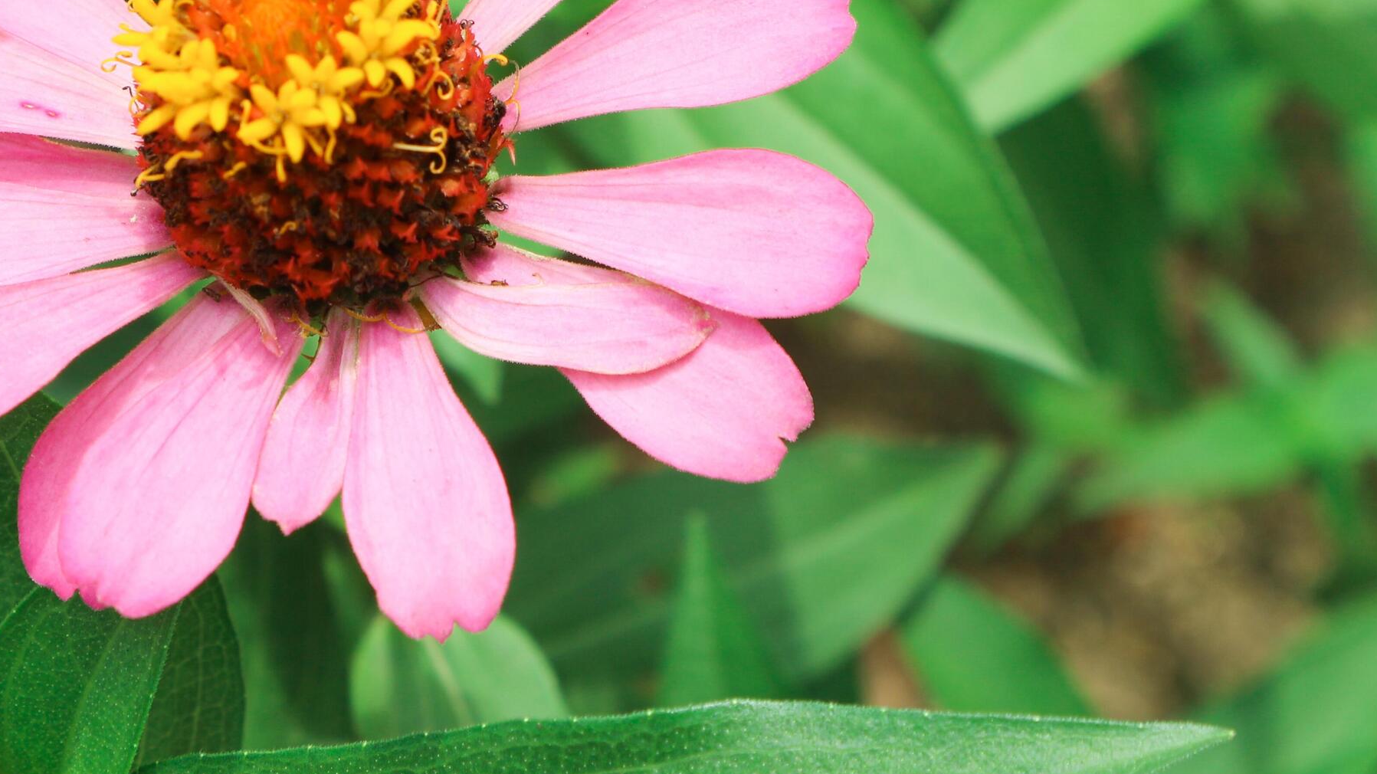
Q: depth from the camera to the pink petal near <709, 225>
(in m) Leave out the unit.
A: 0.132
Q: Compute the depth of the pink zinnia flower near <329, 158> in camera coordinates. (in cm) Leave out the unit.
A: 13.5
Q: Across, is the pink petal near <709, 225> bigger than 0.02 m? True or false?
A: False
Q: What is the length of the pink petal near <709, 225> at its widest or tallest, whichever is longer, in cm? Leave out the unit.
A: 2.1
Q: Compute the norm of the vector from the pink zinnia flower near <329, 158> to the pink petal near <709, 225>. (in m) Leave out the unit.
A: 0.022
